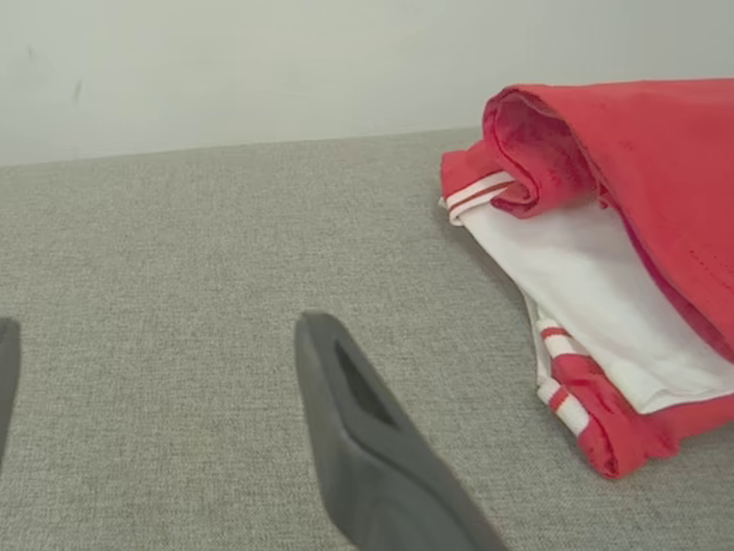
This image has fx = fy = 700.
Q1. I want to know how far the spot at pixel 573,14 is from the camera. Measure in millimeters. Digits only.
A1. 624

Q2. Pick the nearer of the spot at pixel 498,24 and the spot at pixel 391,297.
A2. spot at pixel 391,297

Q3. what's the real distance the spot at pixel 657,185 to the spot at pixel 246,287
Measure in millimeters. Digits only.
A3. 154

Q4. From the camera, how far is the spot at pixel 239,416? Measure in millimeters. Digits only.
A4. 237

Q5. does the spot at pixel 592,173 exceed 600 millimetres in distance from the camera
True or false?
A5. False.

Q6. From the camera, how far is the spot at pixel 657,185? Measure in millimeters. Digits only.
A6. 271

